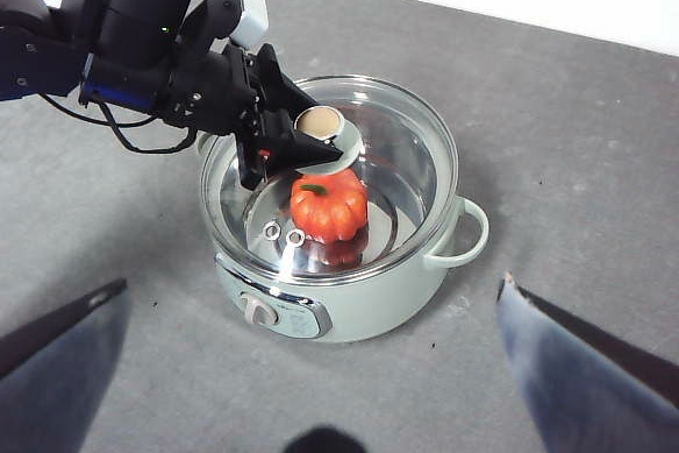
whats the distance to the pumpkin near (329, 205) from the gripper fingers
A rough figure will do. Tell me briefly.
37cm in a straight line.

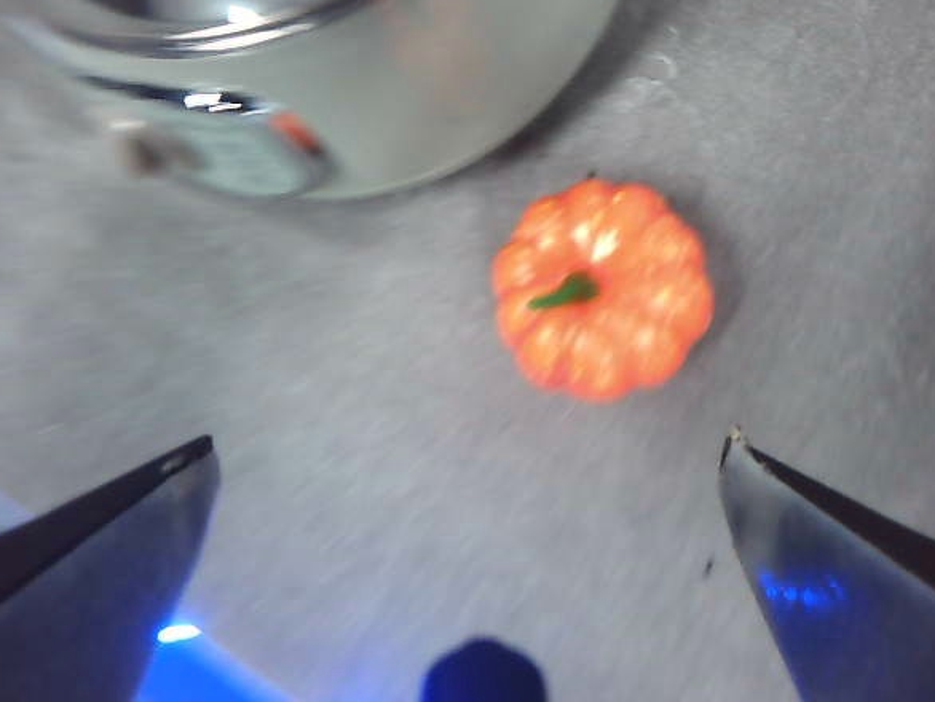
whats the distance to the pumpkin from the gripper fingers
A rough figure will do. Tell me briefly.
14cm in a straight line.

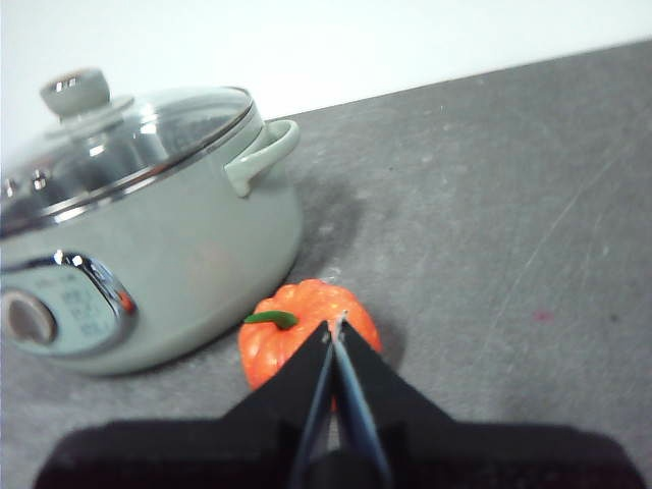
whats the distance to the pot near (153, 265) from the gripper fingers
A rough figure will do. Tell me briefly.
19cm in a straight line.

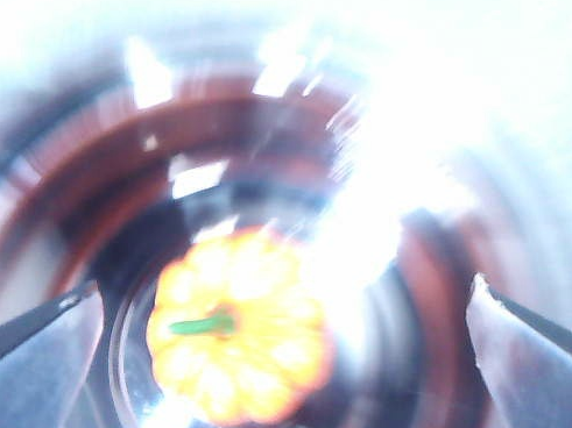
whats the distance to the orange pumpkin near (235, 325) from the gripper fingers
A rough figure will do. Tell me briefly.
8cm in a straight line.

